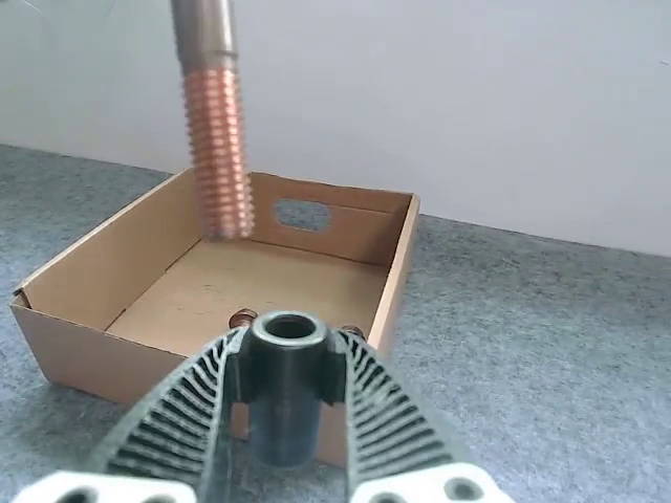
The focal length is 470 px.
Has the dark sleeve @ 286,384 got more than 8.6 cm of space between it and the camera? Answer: Yes.
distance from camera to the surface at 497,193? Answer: 43 cm.
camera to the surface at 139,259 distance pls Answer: 34 cm.
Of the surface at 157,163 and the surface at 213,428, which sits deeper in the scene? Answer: The surface at 157,163.
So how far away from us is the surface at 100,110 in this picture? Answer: 53 cm.
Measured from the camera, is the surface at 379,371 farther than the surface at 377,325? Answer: No.
